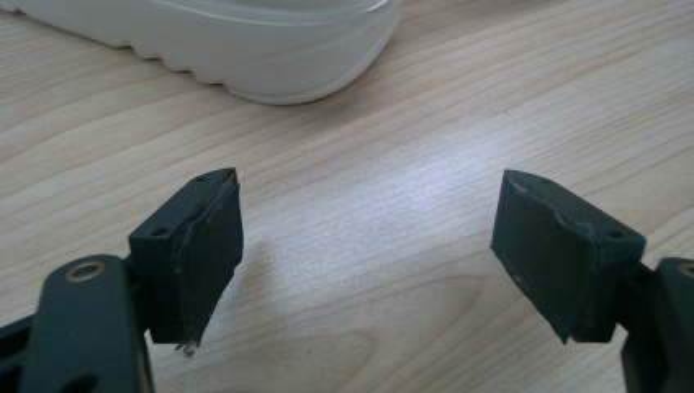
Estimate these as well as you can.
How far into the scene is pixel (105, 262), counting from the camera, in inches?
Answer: 2.6 in, roughly.
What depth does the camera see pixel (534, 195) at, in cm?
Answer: 8.4 cm, roughly.
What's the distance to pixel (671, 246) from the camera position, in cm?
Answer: About 12.2 cm.
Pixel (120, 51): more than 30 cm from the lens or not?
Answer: No
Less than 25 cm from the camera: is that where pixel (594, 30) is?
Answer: Yes
